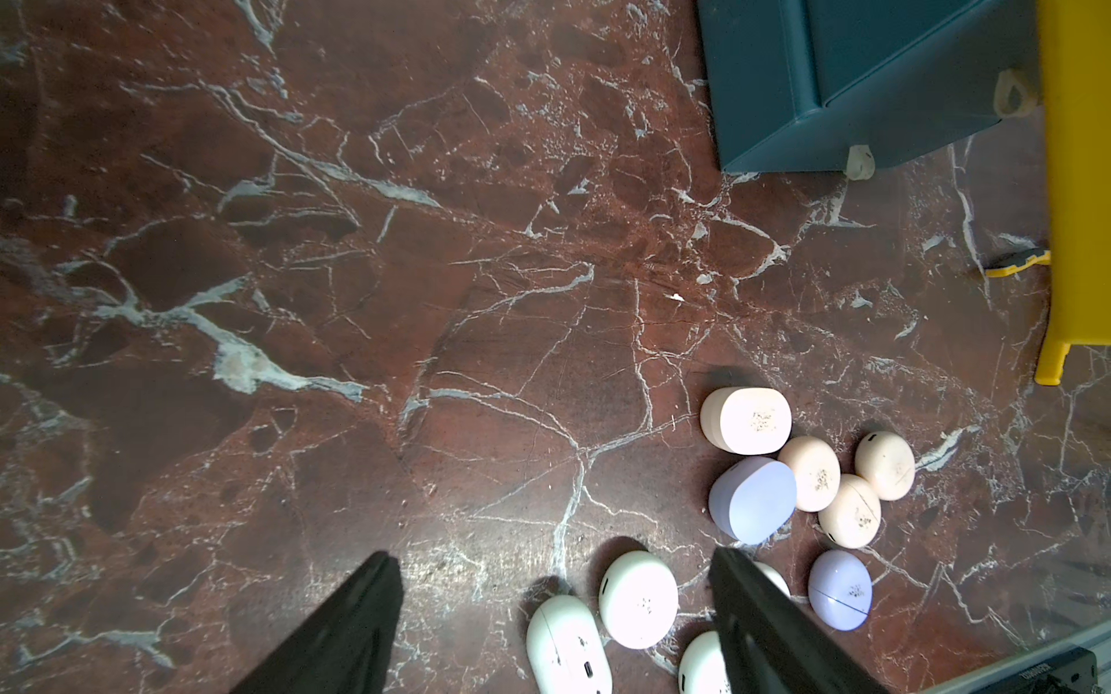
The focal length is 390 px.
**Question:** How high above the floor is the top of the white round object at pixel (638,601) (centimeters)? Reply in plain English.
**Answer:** It reaches 2.2cm.

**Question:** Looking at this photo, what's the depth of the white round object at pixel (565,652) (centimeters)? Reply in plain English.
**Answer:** 20.6cm.

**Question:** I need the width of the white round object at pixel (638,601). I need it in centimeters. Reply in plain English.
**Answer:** I'd say 4.9cm.

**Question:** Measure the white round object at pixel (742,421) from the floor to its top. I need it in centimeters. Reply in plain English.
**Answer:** It stands 2.7cm high.

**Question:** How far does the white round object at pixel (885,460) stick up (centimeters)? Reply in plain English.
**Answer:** I'd say 2.1cm.

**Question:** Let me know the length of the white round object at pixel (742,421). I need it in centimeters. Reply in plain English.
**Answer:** Roughly 6.0cm.

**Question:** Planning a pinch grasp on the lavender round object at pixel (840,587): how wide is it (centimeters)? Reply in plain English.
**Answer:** Roughly 4.7cm.

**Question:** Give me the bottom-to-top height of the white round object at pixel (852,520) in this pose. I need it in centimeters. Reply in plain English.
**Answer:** I'd say 2.1cm.

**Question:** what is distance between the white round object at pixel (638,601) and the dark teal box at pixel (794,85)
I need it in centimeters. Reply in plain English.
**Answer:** 28.7cm or so.

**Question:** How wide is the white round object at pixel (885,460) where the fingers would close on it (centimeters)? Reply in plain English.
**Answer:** 5.1cm

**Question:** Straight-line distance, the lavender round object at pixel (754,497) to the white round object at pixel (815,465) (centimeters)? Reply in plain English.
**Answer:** Roughly 6.1cm.

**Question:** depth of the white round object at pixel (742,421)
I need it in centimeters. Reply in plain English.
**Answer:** About 24.8cm.

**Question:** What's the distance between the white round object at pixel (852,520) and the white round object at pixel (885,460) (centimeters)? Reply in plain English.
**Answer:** About 5.4cm, straight-line.

